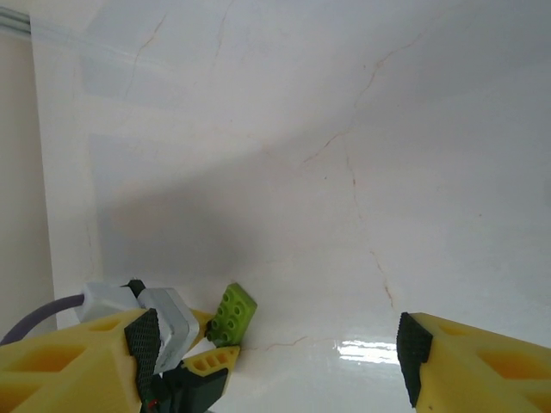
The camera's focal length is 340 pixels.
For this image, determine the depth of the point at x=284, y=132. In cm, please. About 26.4cm.
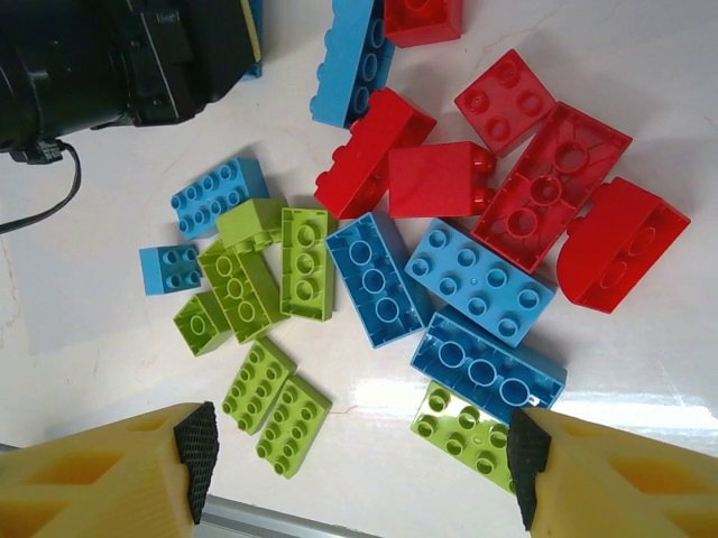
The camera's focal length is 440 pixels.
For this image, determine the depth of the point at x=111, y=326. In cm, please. About 37.5cm.
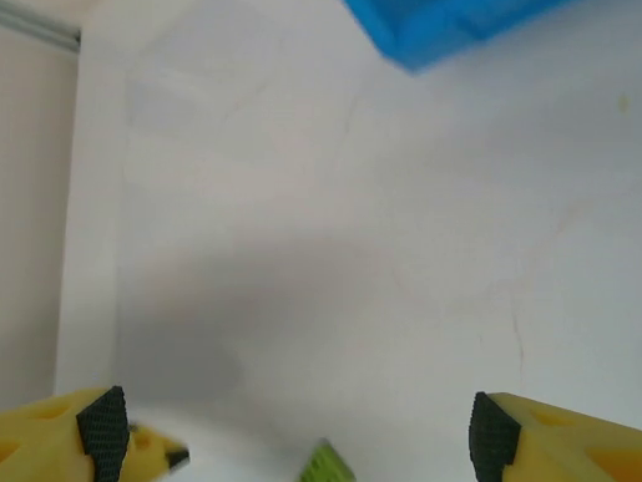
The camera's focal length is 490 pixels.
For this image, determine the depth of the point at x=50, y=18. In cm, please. About 79.0cm.
